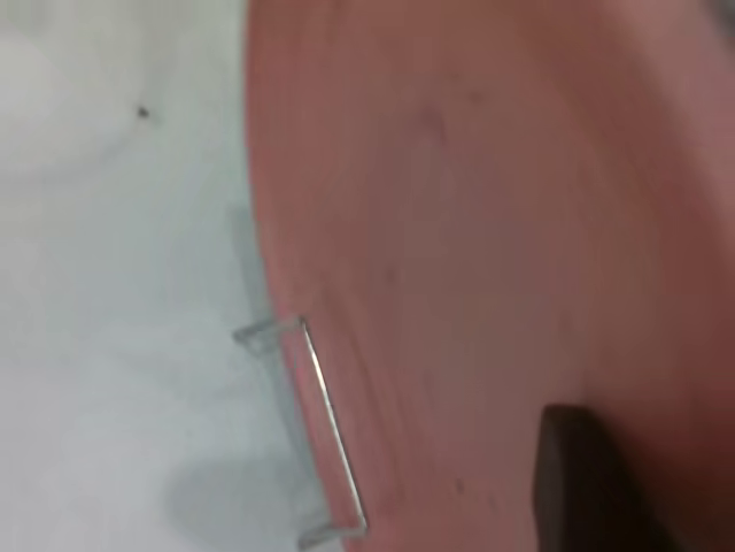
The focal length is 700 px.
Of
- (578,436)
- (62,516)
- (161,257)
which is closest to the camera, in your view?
(578,436)

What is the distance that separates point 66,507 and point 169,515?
0.125 ft

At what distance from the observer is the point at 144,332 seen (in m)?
0.289

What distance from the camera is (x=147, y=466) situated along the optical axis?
0.910ft

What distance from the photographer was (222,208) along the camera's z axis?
312mm

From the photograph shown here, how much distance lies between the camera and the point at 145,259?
0.297 meters

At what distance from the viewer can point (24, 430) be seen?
0.882ft

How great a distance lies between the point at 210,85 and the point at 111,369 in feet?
0.447

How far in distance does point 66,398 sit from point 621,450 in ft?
0.747

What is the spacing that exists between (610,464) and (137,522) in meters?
0.219

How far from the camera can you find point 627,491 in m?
0.096

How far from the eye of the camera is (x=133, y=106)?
0.312 meters

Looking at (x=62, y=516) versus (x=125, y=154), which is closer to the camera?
(x=62, y=516)

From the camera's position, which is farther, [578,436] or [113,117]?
[113,117]

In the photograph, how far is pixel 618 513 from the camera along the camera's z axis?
9.0 centimetres

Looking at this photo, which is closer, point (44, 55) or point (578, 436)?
point (578, 436)

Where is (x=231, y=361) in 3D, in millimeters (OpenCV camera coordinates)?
(-55, 34, 296)

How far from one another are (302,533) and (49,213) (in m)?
0.168

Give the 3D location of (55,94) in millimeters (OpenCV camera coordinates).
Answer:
(-132, -81, 304)

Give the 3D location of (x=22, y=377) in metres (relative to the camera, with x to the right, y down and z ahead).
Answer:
(-0.131, 0.037, 0.273)

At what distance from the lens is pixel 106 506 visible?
0.885 feet

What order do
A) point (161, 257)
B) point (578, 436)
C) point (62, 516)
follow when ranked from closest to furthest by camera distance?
1. point (578, 436)
2. point (62, 516)
3. point (161, 257)
